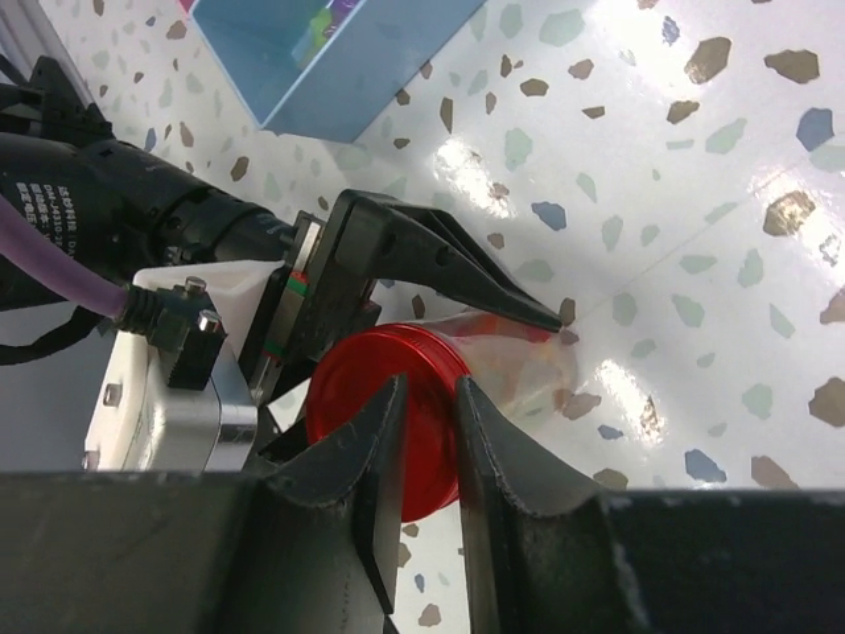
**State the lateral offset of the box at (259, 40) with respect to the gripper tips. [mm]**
95 mm to the left

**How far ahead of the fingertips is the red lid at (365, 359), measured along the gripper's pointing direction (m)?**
About 0.021 m

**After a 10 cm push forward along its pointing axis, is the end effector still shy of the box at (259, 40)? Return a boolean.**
True

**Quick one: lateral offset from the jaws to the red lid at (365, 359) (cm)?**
2.1 cm to the left

